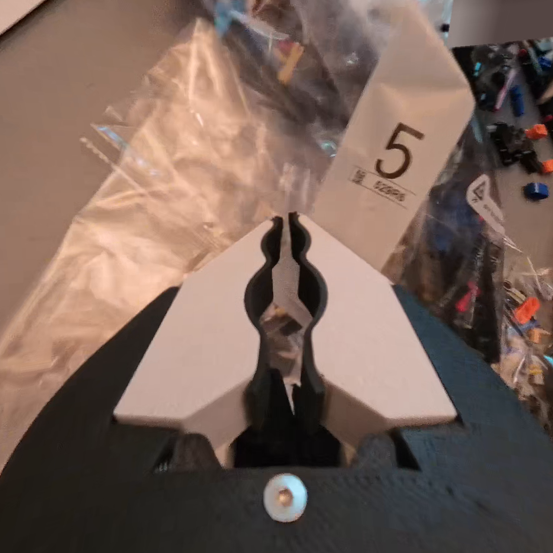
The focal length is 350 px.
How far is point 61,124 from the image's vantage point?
14.5 centimetres

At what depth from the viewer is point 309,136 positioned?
0.588ft

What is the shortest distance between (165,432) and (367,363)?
1.61 inches

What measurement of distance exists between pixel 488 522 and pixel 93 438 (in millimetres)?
62

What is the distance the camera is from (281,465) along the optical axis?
0.146 metres

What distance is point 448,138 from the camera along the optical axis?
12.3 centimetres

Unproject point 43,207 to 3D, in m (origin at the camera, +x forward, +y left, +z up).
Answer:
(0.138, 0.091, 0.028)

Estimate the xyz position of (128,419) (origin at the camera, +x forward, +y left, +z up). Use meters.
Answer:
(0.066, 0.027, -0.026)

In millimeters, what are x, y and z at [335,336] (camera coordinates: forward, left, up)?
(80, -14, -13)

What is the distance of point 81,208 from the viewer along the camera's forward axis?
0.142 m

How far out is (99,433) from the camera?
0.064 m

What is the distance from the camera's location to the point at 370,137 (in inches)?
5.07

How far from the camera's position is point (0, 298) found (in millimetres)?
129

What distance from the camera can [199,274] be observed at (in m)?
0.101
